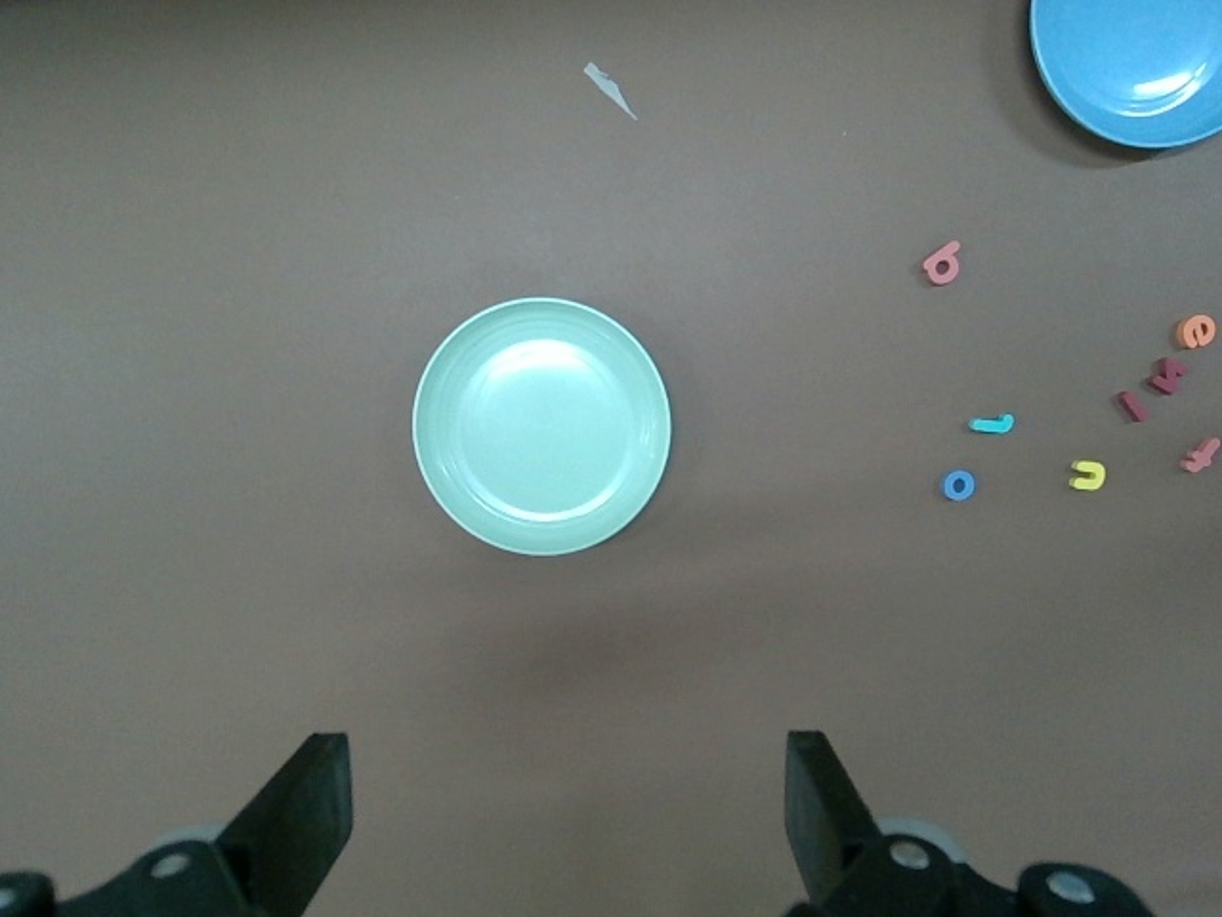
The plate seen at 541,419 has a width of 19.6 cm.
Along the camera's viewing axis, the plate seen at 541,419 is 58.6 cm out.
